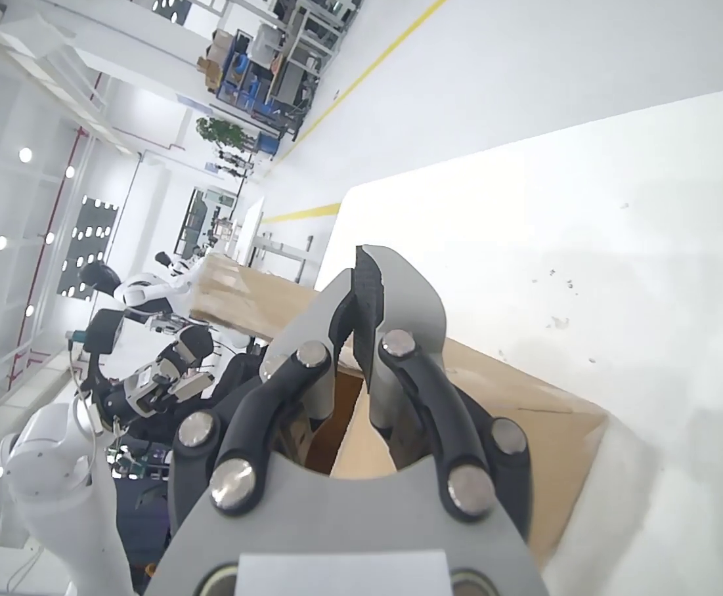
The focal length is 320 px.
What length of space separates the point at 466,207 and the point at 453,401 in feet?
1.195

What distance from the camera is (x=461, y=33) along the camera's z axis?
1.557m

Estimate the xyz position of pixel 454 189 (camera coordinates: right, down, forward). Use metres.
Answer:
(0.125, -0.147, 0.420)

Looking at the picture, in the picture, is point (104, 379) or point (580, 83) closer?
point (104, 379)

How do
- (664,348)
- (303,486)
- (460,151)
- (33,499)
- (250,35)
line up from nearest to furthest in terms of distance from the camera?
(303,486) → (664,348) → (33,499) → (460,151) → (250,35)

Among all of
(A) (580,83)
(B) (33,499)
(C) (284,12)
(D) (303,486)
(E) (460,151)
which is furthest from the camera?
(C) (284,12)

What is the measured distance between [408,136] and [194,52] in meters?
5.273

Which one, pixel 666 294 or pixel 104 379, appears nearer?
pixel 666 294

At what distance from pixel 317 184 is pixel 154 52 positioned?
4188 mm

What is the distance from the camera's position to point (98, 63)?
14.784 ft

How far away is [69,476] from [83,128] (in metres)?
9.041

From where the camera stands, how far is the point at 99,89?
5.723 metres

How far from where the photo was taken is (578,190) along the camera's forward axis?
0.266 meters

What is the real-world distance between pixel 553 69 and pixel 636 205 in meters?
1.183

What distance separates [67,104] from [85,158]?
110.2cm

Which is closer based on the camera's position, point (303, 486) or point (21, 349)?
point (303, 486)

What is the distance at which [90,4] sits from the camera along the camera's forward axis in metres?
3.961

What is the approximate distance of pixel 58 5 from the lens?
3.812 m

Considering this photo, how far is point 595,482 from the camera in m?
0.217

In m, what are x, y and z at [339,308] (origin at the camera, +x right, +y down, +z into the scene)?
(-0.008, 0.004, 0.106)

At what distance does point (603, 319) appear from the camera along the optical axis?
23.3 centimetres

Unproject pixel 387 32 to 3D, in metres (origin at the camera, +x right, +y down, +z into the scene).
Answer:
(0.221, -2.322, 2.515)

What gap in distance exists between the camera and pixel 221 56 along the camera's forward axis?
473.3 centimetres
